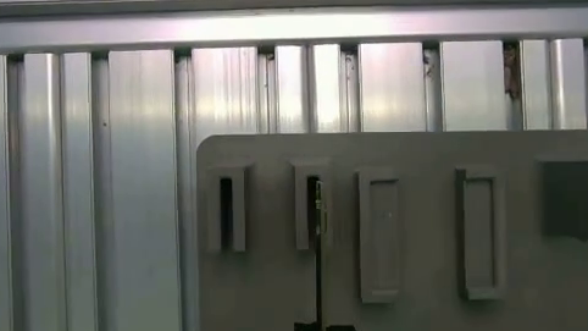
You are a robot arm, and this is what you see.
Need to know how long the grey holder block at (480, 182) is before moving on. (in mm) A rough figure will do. 59
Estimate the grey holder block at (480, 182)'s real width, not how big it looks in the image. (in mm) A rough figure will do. 21
